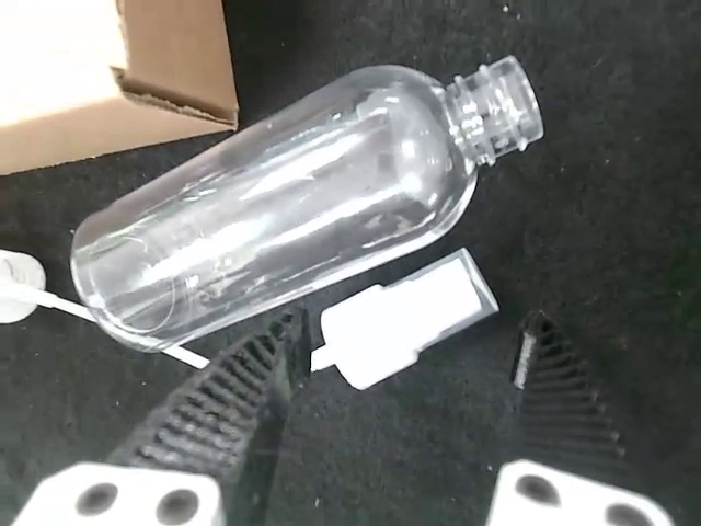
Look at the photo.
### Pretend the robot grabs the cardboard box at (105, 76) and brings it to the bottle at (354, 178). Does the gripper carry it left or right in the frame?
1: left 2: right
2

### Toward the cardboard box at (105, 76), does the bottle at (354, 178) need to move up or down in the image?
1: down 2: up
2

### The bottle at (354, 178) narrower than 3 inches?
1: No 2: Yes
2

